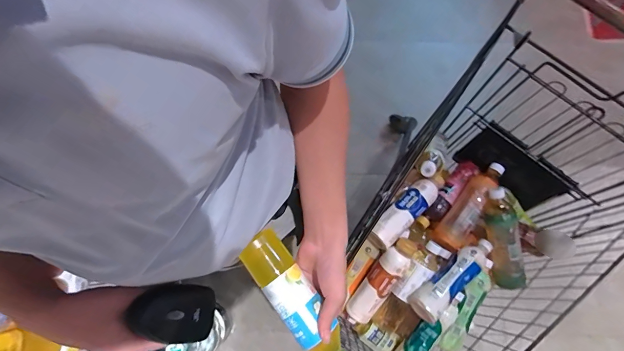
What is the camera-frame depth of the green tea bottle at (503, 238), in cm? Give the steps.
Edges: (494, 188), (513, 289)
True size across the view ~ 23.1 cm
Size in pixels = sqrt((513 - 494)**2 + (289 - 188)**2) = 103 px
Focal length ~ 350 px
Depth = focal length * true size / size in pixels = 350 * 23.1 / 103 = 78.5 cm
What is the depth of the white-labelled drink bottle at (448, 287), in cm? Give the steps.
Edges: (416, 314), (489, 242)
True size across the view ~ 21.7 cm
Size in pixels = sqrt((489 - 416)**2 + (314 - 242)**2) = 103 px
Depth = focal length * true size / size in pixels = 350 * 21.7 / 103 = 73.7 cm
